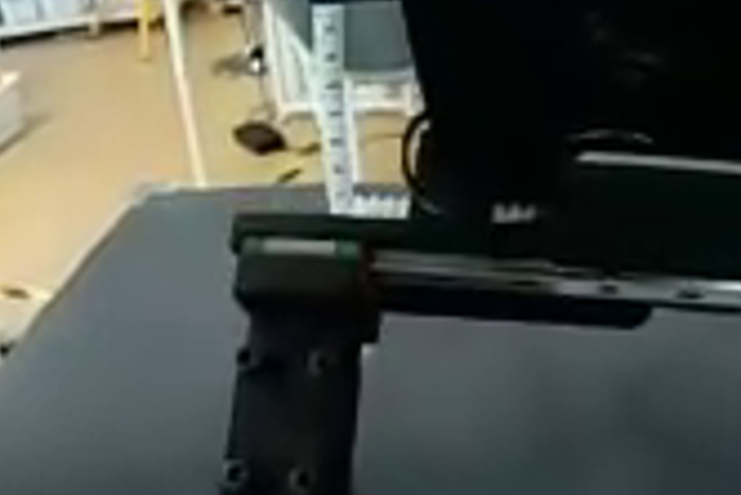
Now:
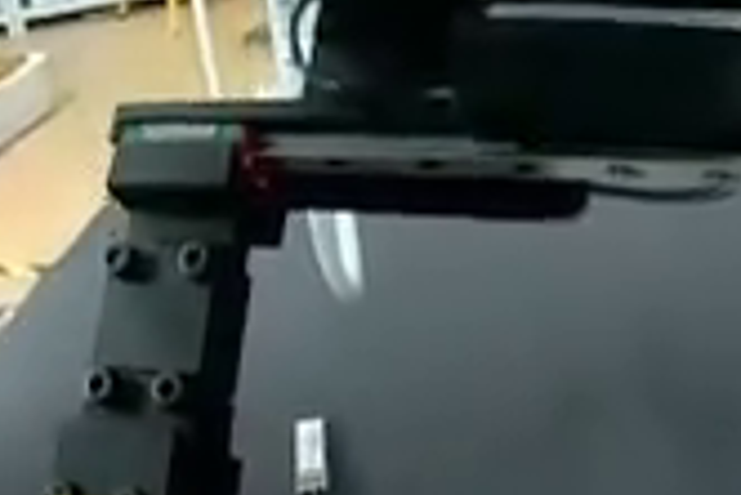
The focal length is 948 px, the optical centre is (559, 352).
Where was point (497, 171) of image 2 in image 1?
[582, 291]
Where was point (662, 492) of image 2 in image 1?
out of view
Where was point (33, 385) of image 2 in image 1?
[40, 424]
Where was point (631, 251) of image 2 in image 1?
hidden
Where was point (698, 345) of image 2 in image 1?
[690, 396]
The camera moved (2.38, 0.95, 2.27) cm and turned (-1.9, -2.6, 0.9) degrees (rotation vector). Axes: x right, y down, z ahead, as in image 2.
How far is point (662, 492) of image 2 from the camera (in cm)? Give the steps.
Same point in image 1: out of view, so can't triangulate
Depth: about 41.8 cm
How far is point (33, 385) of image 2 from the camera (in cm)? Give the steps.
Same point in image 1: (40, 424)
Lens distortion: too large to triangulate
Depth: about 50.1 cm
